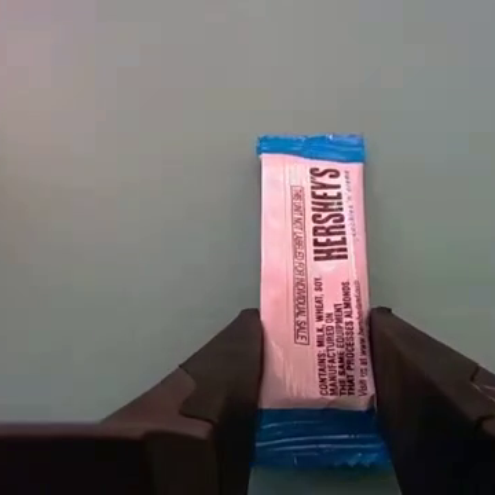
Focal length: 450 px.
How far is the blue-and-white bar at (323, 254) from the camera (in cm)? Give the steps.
Actual size ~ 8.2 cm
Endpoints: (323, 135), (323, 468)
Size in the image = 468 - 135 = 333 px
Depth = focal length * actual size / size in the image = 450 * 8.2 / 333 = 11.1 cm
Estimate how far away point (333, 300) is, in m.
0.103
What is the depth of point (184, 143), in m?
0.150
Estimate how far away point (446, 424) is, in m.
0.065
